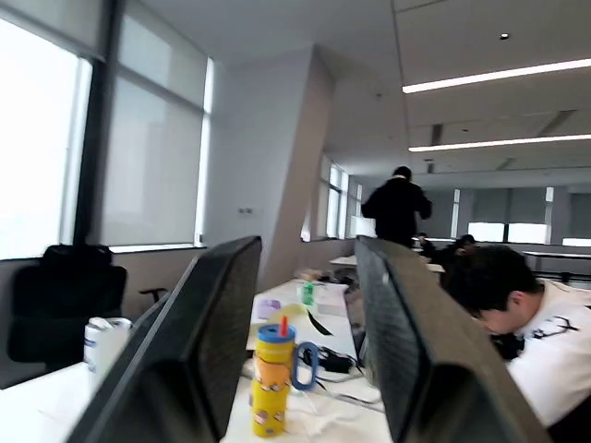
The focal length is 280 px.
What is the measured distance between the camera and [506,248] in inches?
31.57

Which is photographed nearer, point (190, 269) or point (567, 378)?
point (190, 269)

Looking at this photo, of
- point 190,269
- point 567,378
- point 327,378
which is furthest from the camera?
point 327,378

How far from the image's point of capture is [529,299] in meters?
0.74

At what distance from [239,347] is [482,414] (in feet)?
0.18

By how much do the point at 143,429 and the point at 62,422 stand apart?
771mm

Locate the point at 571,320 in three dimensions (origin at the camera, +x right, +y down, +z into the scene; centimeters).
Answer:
(63.2, 20.1, 64.9)

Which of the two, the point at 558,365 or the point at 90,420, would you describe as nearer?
the point at 90,420

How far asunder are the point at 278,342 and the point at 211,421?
514 millimetres

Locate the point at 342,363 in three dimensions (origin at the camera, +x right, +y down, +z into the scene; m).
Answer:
(0.125, 0.387, 0.848)

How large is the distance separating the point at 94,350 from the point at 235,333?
2.605 feet

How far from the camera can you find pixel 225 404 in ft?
0.22

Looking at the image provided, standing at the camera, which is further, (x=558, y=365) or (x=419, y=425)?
(x=558, y=365)

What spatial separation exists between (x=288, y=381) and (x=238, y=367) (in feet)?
1.83

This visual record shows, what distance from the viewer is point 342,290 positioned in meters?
1.48

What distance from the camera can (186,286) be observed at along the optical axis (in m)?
0.07

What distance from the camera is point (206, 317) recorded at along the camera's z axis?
6.0 cm

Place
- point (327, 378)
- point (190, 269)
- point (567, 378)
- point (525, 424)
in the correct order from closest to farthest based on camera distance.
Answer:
1. point (525, 424)
2. point (190, 269)
3. point (567, 378)
4. point (327, 378)

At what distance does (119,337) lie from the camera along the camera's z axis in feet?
2.25

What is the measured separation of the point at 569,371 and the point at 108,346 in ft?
3.37

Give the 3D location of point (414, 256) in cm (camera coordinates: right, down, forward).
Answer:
(3.0, 0.6, 7.5)

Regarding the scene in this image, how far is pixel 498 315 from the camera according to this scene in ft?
2.50

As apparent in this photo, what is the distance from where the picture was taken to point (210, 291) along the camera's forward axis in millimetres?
65
